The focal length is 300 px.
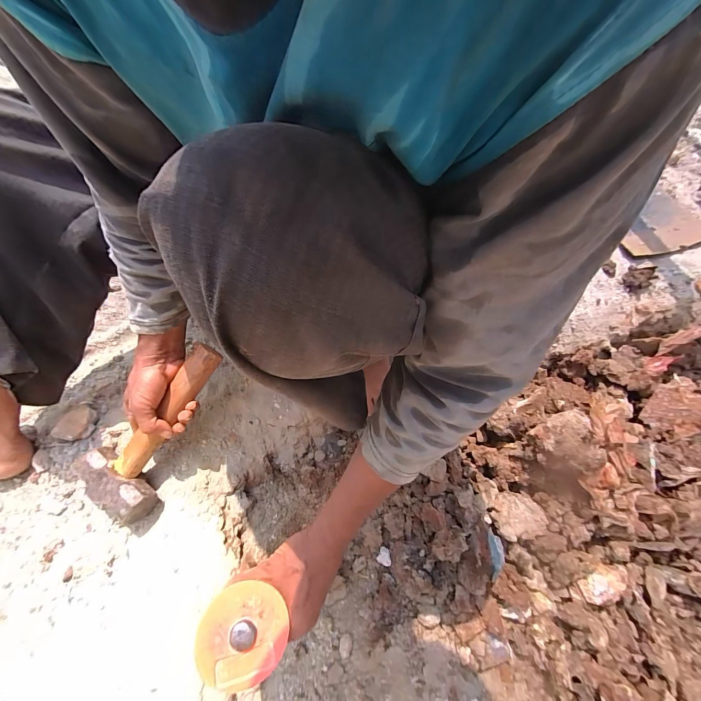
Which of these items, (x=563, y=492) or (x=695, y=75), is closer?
(x=695, y=75)

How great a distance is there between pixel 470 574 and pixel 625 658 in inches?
9.45

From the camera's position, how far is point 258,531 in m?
0.476

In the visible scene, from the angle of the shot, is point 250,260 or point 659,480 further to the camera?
point 659,480

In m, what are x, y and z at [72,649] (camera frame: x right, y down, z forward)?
(-0.318, 0.342, 0.346)

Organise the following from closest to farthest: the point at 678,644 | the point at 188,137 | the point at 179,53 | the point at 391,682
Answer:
the point at 179,53
the point at 188,137
the point at 391,682
the point at 678,644

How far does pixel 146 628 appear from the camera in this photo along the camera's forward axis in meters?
0.350

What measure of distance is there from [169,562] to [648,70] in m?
0.568

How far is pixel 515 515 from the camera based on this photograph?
0.454m

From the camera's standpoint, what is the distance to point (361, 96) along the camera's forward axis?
0.407ft

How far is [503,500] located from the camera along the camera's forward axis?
18.52 inches

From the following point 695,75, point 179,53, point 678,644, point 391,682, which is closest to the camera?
point 695,75

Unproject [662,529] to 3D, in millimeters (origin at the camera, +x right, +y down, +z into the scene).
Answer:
(468, 268, 453)

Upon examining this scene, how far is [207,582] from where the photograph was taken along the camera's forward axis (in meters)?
0.380

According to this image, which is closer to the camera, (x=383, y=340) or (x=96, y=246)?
(x=383, y=340)

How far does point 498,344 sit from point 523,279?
50mm

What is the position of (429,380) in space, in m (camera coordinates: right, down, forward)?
(0.070, 0.027, 0.267)

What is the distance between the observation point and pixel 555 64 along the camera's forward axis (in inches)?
4.18

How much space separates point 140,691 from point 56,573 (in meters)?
0.185

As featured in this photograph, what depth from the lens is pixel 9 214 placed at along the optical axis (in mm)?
333

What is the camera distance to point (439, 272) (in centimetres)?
18.2

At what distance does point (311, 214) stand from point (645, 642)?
0.713 metres

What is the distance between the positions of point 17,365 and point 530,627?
773 millimetres
